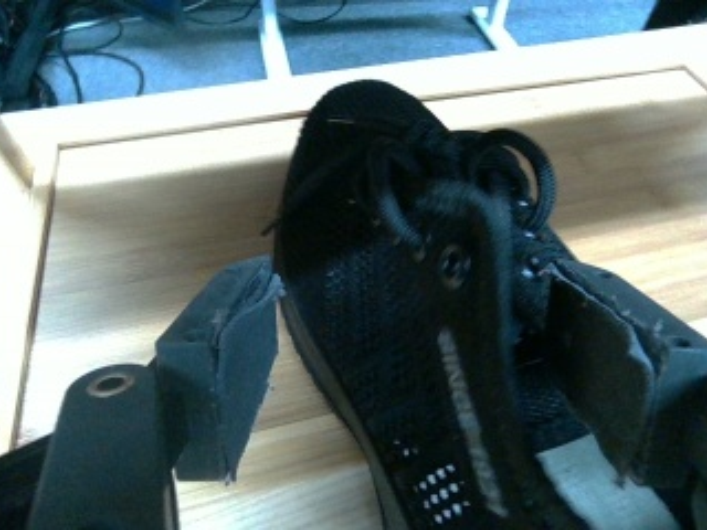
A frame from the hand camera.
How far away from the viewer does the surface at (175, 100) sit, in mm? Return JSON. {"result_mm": 307}
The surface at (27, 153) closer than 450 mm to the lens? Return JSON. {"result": true}
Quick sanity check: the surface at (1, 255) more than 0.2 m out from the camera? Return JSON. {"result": true}
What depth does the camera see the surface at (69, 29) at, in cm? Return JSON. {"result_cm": 153.9}
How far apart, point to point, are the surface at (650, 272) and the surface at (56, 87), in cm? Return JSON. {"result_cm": 159.1}
